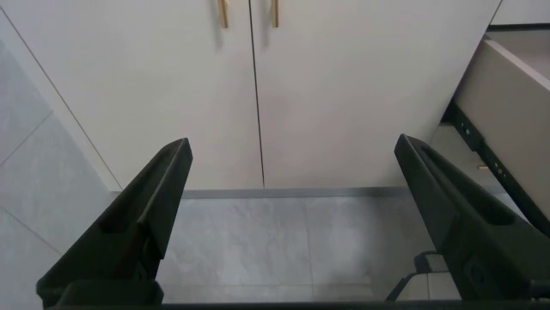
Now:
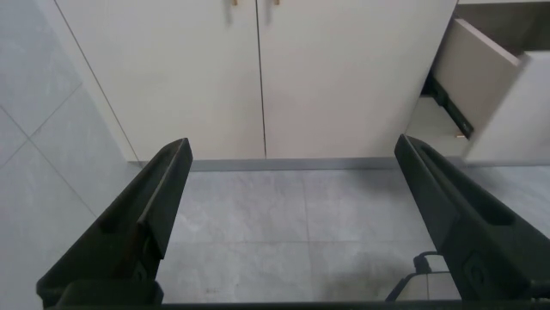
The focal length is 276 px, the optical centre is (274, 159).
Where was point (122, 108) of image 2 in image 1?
[100, 137]
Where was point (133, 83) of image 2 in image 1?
[111, 111]
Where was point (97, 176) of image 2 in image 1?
[73, 215]
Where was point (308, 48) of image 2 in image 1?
[312, 74]
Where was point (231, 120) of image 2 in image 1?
[225, 150]
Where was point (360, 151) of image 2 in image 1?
[369, 180]
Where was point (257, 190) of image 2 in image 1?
[255, 222]
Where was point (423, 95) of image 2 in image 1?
[444, 121]
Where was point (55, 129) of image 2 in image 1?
[16, 171]
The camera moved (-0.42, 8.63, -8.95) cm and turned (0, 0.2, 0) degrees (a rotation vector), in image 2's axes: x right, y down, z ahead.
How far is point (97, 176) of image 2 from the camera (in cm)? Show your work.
Same point in image 1: (73, 215)
Lens distortion: small
Without the rotation = (73, 215) rotated by (0, -0.2, 0) degrees = (72, 215)
Parallax in y = 215 - 176 = 39 px
Pixels from centre = 215 - 159 = 56 px
Depth = (focal length × move down - pixels from centre × move ahead) / parallax = (276 × 8.63 - 56 × (-8.95)) / 39 = (2381.88 - (-501.2)) / 39 = 2883.08 / 39 = 73.9 cm
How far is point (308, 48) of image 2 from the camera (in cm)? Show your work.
Same point in image 1: (312, 74)
Lens distortion: small
Without the rotation = (312, 74) rotated by (0, -0.2, 0) degrees = (311, 74)
Parallax in y = 74 - 48 = 26 px
Pixels from centre = 74 - 159 = -85 px
Depth = (focal length × move down - pixels from centre × move ahead) / parallax = (276 × 8.63 - (-85) × (-8.95)) / 26 = (2381.88 - 760.75) / 26 = 1621.13 / 26 = 62.4 cm
